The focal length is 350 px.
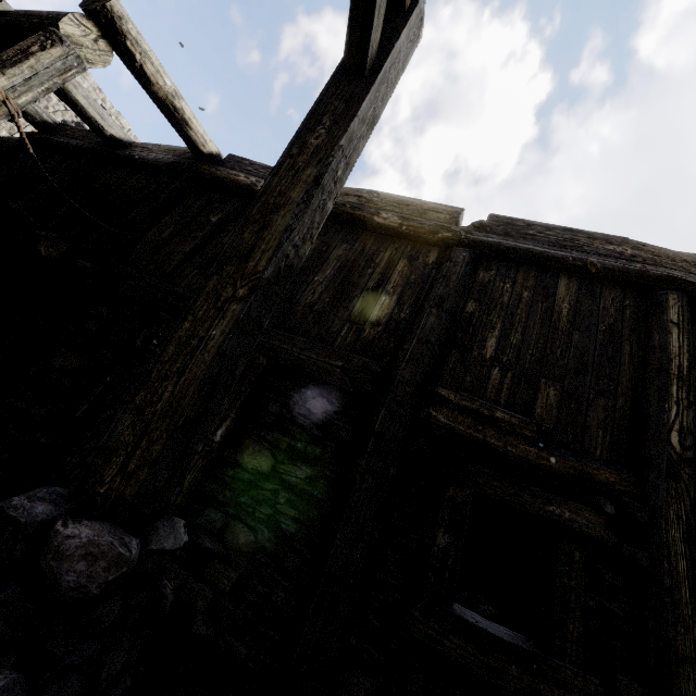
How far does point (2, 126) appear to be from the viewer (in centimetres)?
1309

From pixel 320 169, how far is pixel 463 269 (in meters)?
2.99

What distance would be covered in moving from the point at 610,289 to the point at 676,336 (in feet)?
2.72

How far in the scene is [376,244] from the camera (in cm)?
495

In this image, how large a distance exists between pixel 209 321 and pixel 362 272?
3276 millimetres

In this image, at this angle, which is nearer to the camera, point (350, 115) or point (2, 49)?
point (350, 115)

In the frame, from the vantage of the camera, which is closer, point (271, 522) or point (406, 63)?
point (406, 63)

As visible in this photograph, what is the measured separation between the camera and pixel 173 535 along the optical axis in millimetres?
1544

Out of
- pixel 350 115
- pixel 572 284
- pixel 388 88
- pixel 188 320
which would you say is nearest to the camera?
pixel 188 320

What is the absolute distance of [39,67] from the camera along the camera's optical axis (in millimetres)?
3756

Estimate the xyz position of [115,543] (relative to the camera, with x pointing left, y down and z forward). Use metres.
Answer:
(0.85, 0.72, 1.28)

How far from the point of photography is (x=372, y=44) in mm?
2051

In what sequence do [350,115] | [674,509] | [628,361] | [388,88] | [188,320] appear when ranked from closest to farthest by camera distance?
[188,320] < [350,115] < [388,88] < [674,509] < [628,361]

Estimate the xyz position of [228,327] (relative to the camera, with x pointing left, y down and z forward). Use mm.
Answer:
(551, -93, 1611)

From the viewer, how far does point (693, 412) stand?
328 centimetres

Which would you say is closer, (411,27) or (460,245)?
(411,27)

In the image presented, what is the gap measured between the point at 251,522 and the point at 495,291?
3710 mm

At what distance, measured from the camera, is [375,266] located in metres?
4.71

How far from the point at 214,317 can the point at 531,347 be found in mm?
3456

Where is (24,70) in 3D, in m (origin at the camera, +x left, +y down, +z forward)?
(3.42, -2.93, 3.68)

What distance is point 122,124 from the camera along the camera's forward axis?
1648cm

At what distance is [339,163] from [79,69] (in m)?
4.31

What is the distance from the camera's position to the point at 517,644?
256 cm
